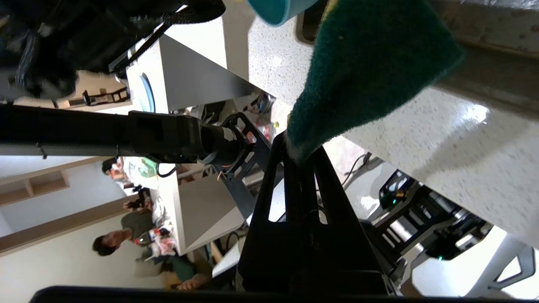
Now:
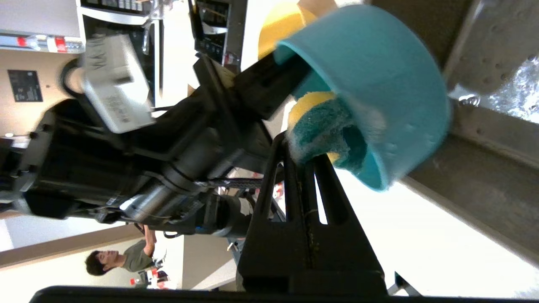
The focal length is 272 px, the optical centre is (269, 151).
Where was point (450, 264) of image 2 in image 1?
[404, 124]
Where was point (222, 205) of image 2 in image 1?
[205, 131]
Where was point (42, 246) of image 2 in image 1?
[43, 227]
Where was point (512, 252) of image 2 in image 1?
[449, 93]
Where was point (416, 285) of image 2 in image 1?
[379, 153]
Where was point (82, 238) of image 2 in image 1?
[81, 216]
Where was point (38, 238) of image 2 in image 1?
[37, 220]
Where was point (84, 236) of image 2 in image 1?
[83, 213]
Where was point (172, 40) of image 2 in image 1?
out of view
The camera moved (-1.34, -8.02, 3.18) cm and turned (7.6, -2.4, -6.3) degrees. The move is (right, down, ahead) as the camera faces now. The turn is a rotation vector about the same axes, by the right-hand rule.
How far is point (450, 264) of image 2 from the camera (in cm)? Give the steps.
Match in image 1: (404, 124)
Lens distortion: small
Without the rotation = (404, 124) rotated by (-7.6, 2.4, 6.3) degrees = (419, 176)
Shift in y = 176 - 264 = -88 px
Pixels from centre = 176 - 151 = 25 px
Depth = (focal length * move down - pixels from centre * move ahead) / shift = (272 * (-8.02) - 25 * 3.18) / (-88) = (-2181.44 - 79.5) / (-88) = -2260.94 / (-88) = 25.7 cm
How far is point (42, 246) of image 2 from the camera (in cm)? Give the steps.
Match in image 1: (43, 227)
Lens distortion: small
Without the rotation = (43, 227) rotated by (-7.6, 2.4, 6.3) degrees = (44, 239)
Shift in y = 239 - 246 = -7 px, too small to triangulate
Estimated depth ≈ 315.5 cm
